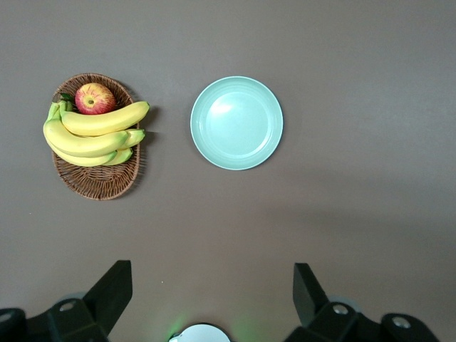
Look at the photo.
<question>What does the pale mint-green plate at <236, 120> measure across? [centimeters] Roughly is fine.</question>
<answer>about 20 centimeters</answer>
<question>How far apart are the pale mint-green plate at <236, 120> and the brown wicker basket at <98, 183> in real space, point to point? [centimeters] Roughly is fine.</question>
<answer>about 36 centimeters</answer>
